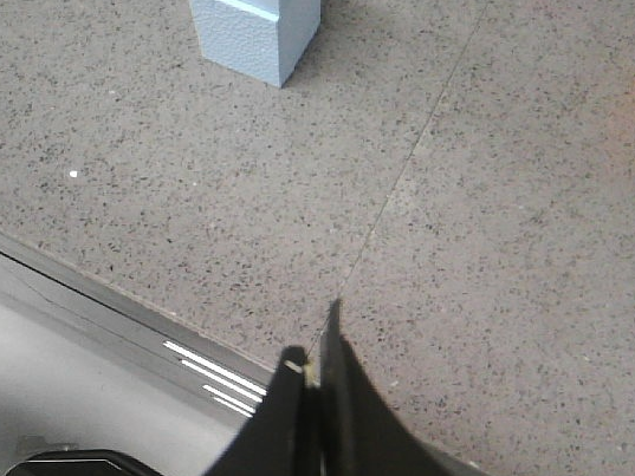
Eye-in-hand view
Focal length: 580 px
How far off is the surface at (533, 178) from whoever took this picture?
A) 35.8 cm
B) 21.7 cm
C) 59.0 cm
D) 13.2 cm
A
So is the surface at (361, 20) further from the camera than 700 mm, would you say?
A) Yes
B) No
B
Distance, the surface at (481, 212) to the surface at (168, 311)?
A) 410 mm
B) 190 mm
B
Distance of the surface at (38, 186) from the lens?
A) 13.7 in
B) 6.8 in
A
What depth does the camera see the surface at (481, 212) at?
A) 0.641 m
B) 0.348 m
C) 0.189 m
B
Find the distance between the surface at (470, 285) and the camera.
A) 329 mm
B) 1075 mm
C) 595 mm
A
